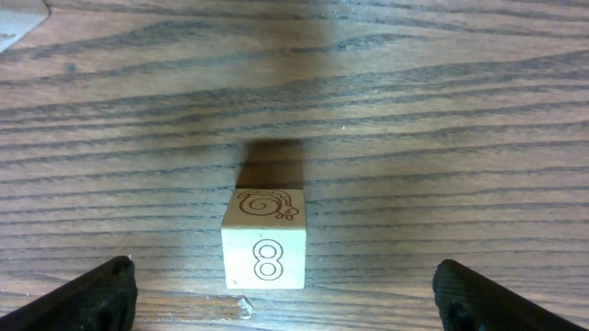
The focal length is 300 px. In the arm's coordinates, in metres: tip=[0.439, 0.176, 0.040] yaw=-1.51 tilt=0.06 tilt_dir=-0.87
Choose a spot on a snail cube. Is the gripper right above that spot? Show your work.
Snail cube: at (264, 223)
Going straight down, the gripper lands at: (290, 248)
Gap right in the image ≈ -0.009 m
Gap up in the image ≈ 0.009 m
Image right, in the arm's axes = (cos(yaw), sin(yaw)) = (cos(-1.51), sin(-1.51)) = (0.061, -0.998)
Image up, in the arm's axes = (-sin(yaw), cos(yaw)) = (0.998, 0.061)
Move = gap right × image right + gap up × image up = -0.009 × (0.061, -0.998) + 0.009 × (0.998, 0.061) = (0.008, 0.010) m
New position = tip + move = (0.439, 0.176) + (0.008, 0.010) = (0.447, 0.186) m
Length of the move = √(0.008² + 0.010²) = 0.013 m
Lined up (within 0.02 m)? 0.013 < 0.02, so yes
